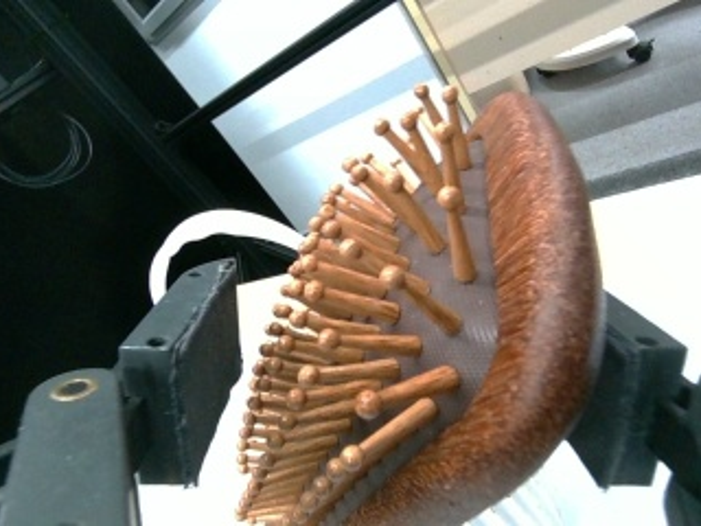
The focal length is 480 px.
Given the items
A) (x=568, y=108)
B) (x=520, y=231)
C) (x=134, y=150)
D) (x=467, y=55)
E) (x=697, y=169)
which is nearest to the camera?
(x=520, y=231)

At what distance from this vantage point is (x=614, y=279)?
0.795ft

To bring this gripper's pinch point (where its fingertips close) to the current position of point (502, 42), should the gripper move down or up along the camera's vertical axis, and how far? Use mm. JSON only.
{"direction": "up", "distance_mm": 542}

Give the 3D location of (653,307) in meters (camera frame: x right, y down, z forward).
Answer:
(0.136, 0.020, 0.218)

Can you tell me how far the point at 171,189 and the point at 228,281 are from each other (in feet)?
4.668

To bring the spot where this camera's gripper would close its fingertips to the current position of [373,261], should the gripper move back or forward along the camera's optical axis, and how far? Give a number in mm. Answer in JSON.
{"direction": "back", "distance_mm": 30}

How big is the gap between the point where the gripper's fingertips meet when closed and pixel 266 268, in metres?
1.400

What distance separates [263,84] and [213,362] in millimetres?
1064

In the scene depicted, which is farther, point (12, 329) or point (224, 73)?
point (224, 73)

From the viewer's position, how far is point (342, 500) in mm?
76

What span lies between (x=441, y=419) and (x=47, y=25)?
56.94 inches

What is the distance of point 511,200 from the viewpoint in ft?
0.220

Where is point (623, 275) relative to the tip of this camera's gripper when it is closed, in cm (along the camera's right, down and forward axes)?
(13.1, 0.0, 12.9)

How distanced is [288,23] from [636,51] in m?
1.076

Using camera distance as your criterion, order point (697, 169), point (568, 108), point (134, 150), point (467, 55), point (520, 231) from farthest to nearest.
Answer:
point (568, 108) → point (134, 150) → point (467, 55) → point (697, 169) → point (520, 231)

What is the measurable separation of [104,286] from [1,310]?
0.248 metres

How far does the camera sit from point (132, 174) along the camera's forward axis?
1362mm

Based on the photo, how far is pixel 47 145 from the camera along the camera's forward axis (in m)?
1.235

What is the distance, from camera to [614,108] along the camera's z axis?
4.627 feet

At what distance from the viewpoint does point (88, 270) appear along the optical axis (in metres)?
1.276

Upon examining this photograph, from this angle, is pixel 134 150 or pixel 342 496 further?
pixel 134 150

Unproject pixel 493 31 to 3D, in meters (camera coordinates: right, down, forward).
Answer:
(0.344, -0.556, 1.151)

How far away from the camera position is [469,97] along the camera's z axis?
4.228ft

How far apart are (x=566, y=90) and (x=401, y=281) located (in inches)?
71.10

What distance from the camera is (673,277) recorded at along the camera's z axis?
0.736 feet

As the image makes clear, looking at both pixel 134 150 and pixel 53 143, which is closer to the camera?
pixel 53 143

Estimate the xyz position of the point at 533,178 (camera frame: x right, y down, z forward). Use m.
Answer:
(0.024, -0.011, 0.065)
